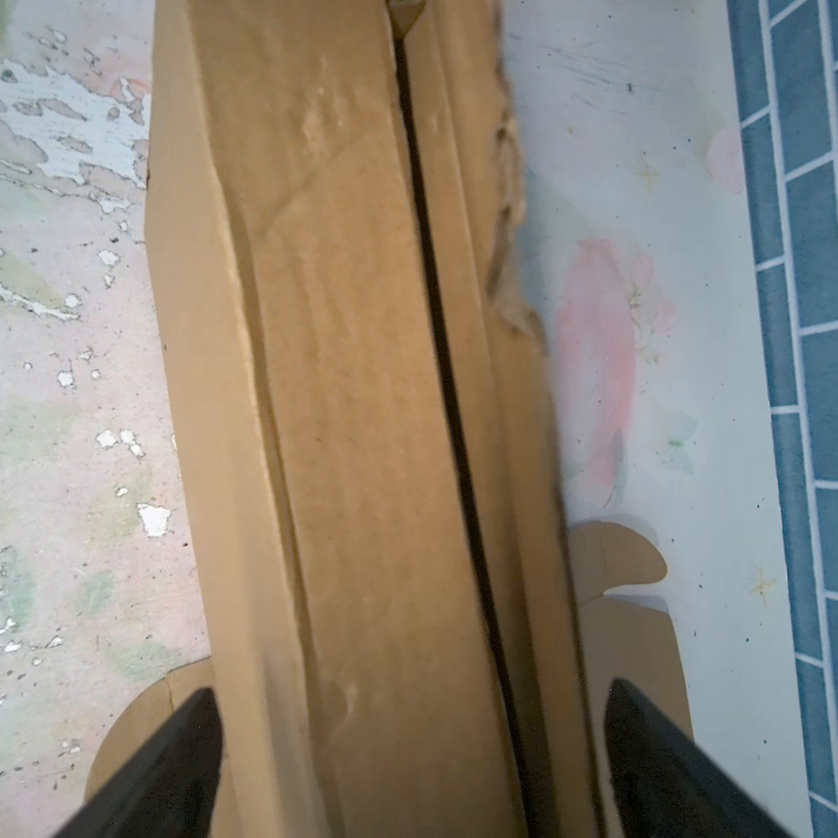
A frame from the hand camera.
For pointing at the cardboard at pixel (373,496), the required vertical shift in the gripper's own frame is up.
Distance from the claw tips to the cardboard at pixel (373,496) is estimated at 4cm.
